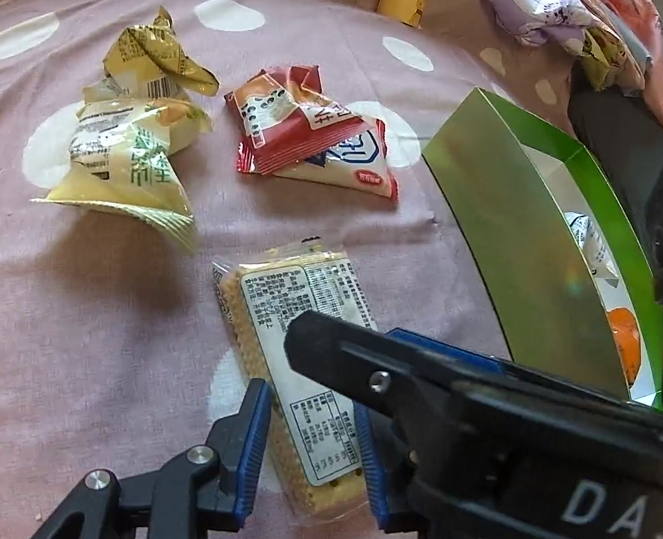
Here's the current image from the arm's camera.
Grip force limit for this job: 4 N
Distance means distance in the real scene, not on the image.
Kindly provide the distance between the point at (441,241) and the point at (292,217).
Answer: Approximately 9.7 centimetres
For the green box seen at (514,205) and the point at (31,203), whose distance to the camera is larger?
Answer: The green box seen at (514,205)
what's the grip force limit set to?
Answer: 4 N
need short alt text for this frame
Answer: Gripper over a wrapped snack on a dotted cloth
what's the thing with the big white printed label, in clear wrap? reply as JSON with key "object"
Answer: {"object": "packaged snack"}
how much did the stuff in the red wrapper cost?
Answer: Can't tell the price from this photo.
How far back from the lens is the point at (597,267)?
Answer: Approximately 23.1 centimetres
